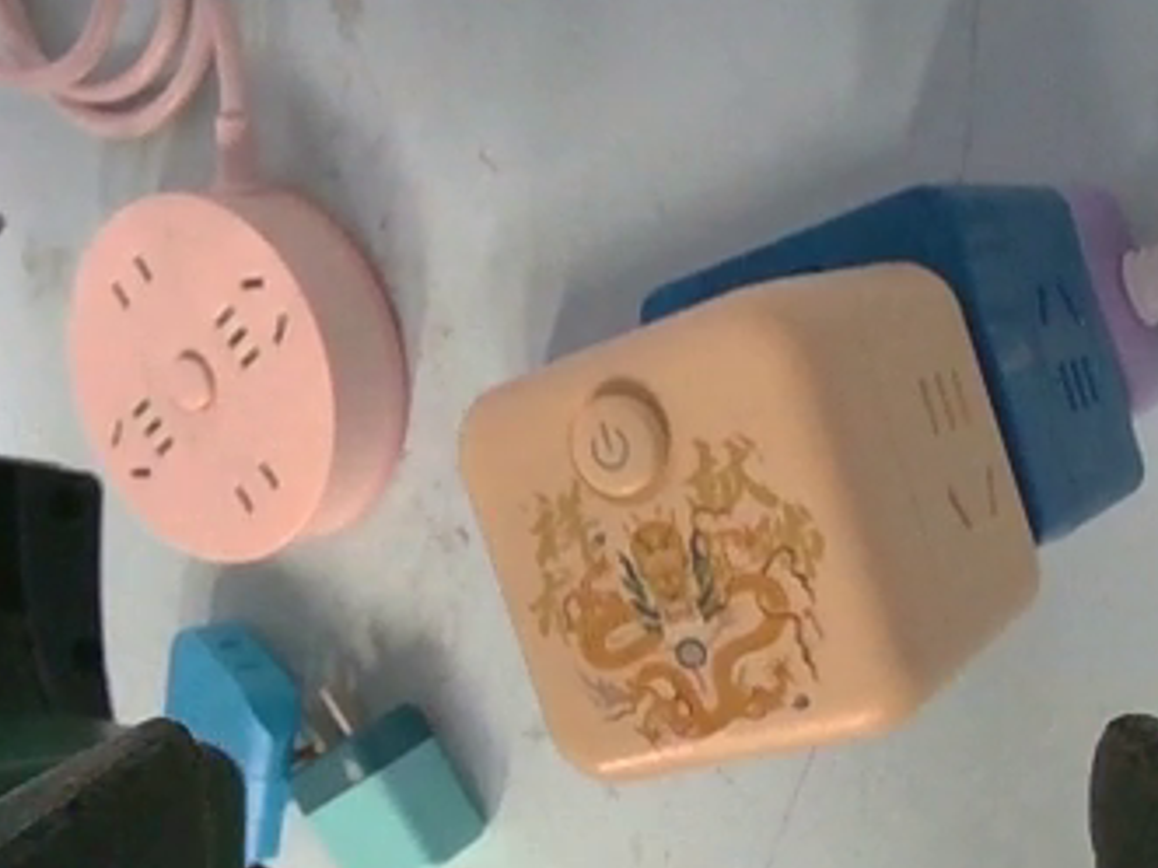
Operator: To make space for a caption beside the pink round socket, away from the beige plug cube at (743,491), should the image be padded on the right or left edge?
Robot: Left
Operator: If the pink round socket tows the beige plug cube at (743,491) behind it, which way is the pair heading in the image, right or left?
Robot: Left
